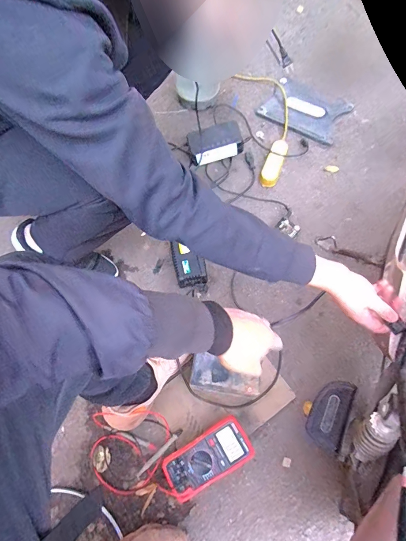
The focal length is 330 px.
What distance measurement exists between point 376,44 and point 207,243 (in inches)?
52.77

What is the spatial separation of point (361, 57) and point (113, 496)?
1627mm

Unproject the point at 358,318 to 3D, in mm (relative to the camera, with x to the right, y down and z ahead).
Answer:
(251, 77, 526)

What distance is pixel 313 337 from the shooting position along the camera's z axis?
839 mm

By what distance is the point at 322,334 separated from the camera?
842mm

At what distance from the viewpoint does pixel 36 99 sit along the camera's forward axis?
0.357 meters

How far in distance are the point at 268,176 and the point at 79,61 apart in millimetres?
760

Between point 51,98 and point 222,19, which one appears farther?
point 222,19

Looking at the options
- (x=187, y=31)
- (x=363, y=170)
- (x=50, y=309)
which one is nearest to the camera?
(x=50, y=309)

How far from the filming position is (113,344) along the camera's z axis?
290mm

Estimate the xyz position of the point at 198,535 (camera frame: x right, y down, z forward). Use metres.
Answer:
(-0.009, 0.540, 0.664)

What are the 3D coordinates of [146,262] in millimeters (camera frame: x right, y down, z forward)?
(-161, -23, 922)

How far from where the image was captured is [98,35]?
340mm

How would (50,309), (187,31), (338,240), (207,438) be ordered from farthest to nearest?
1. (338,240)
2. (187,31)
3. (207,438)
4. (50,309)

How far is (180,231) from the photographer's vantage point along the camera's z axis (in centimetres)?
45.7

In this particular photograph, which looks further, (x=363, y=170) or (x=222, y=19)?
(x=363, y=170)

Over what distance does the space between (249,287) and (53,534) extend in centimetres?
66.2

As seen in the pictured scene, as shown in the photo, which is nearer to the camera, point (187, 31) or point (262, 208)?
point (187, 31)

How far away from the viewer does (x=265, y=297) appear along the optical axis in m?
0.878

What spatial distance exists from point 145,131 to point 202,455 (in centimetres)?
63.2

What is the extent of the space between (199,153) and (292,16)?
0.858 meters

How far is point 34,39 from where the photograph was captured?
33.3 centimetres

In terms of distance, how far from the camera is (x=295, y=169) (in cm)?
103.9
